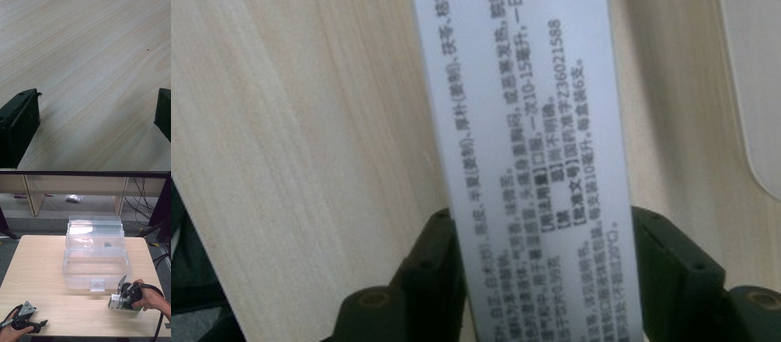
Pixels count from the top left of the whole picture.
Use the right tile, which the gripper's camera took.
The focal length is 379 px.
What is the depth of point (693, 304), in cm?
7.1
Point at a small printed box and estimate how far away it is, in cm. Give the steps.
Pixel: (538, 216)
Edges: (453, 217), (627, 197)
Size in pixels = sqrt((627 - 453)^2 + (217 - 197)^2) = 175 px
Real size ≈ 2.5 cm
Depth = focal length * real size / size in pixels = 379 * 2.5 / 175 = 5.4 cm
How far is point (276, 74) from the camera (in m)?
0.138
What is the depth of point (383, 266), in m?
0.155
